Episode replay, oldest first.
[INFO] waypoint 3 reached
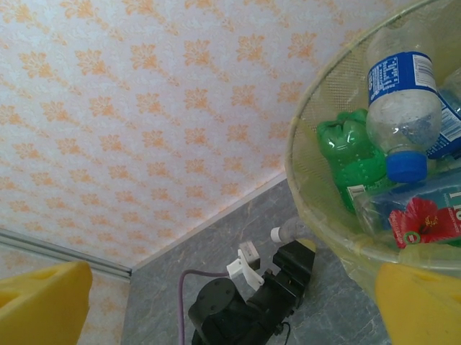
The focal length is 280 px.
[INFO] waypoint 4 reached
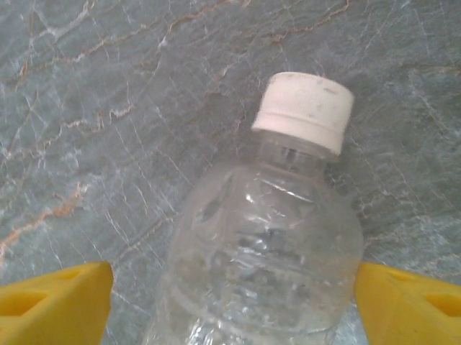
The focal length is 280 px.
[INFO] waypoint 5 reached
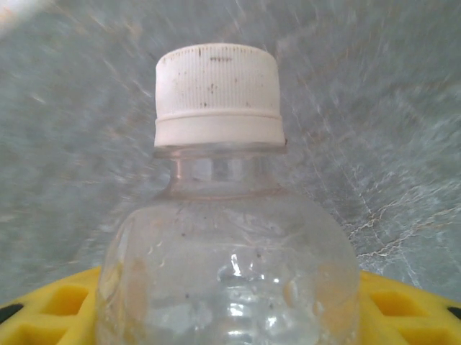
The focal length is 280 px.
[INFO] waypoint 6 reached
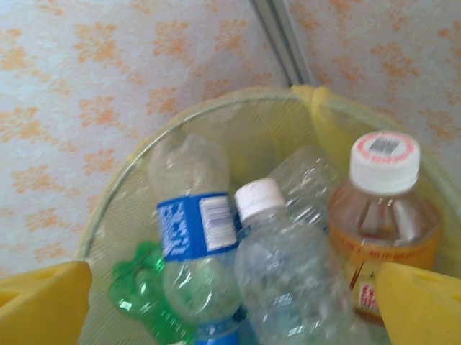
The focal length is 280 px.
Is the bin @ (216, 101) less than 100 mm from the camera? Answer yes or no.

No.

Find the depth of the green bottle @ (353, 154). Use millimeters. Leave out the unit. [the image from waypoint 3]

290

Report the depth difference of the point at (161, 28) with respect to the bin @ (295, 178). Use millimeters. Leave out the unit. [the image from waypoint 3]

183

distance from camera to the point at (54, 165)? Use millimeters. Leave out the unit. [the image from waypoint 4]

165

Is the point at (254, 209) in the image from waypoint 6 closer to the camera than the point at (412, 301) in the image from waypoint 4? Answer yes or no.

No.

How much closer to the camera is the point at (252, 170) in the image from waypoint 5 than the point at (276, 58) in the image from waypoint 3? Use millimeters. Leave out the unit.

436

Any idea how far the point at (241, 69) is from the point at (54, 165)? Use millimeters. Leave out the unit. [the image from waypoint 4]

123

